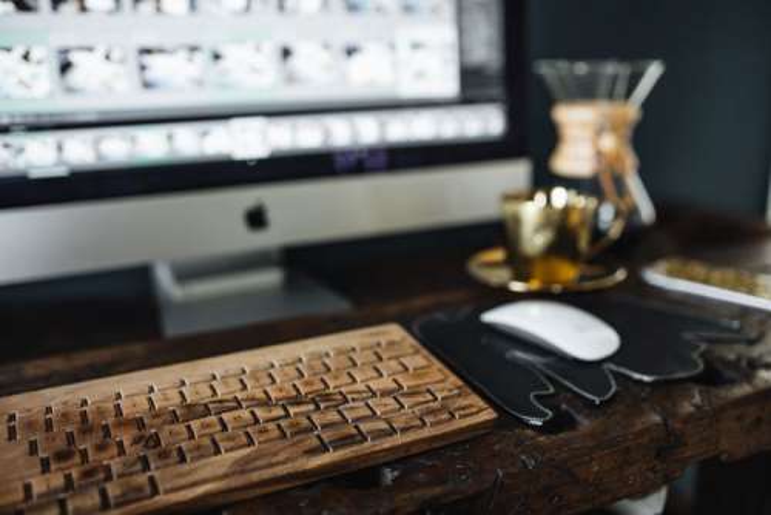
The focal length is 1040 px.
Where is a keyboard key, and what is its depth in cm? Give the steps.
Position in the image: (420, 378)
Opposite edges: (397, 381), (443, 375)
Apparent size = √((443 − 397)² + (381 − 375)²) = 46 px
Real size ≈ 3.2 cm
Depth = focal length × real size ÷ apparent size = 1040 × 3.2 ÷ 46 = 72.3 cm
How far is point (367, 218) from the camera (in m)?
0.955
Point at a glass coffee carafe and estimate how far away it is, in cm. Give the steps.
Position in the image: (602, 131)
Opposite edges: (588, 60), (617, 219)
Apparent size = √((617 − 588)² + (219 − 60)²) = 162 px
Real size ≈ 17.0 cm
Depth = focal length × real size ÷ apparent size = 1040 × 17.0 ÷ 162 = 109.1 cm
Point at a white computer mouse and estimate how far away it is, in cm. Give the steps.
Position in the image: (555, 329)
Opposite edges: (484, 312), (620, 344)
Apparent size = √((620 − 484)² + (344 − 312)²) = 140 px
Real size ≈ 10.5 cm
Depth = focal length × real size ÷ apparent size = 1040 × 10.5 ÷ 140 = 78.0 cm
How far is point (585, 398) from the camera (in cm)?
72.0
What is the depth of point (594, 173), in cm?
109.5
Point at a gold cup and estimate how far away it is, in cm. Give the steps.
Position in the image: (554, 235)
Opposite edges: (506, 245), (622, 218)
Apparent size = √((622 − 506)² + (245 − 218)²) = 119 px
Real size ≈ 10.4 cm
Depth = focal length × real size ÷ apparent size = 1040 × 10.4 ÷ 119 = 90.9 cm
